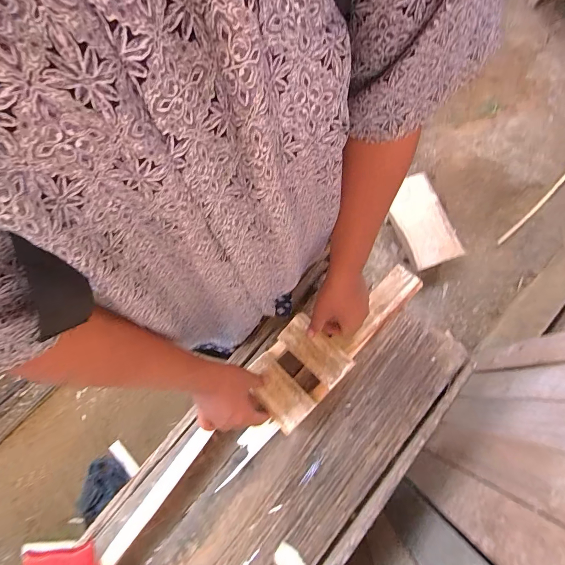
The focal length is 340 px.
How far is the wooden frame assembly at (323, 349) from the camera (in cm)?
57.9
